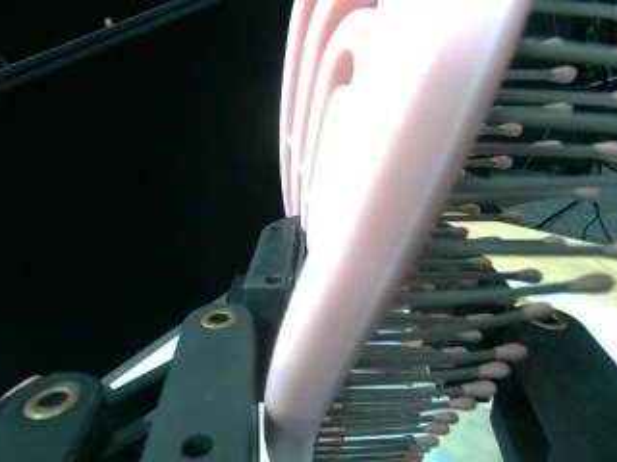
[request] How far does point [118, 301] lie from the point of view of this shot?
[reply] 109.3 cm
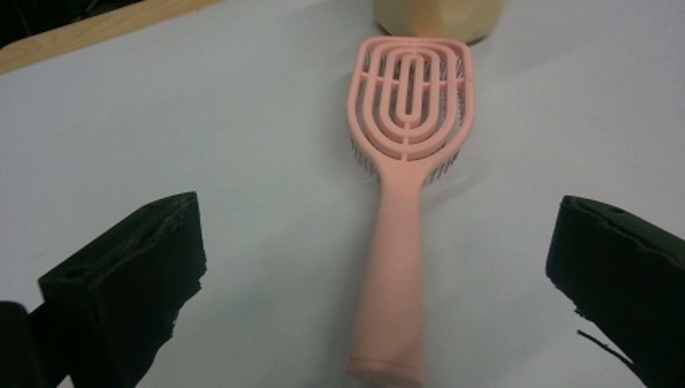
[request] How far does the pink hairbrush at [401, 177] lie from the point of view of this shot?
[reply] 18.6 cm
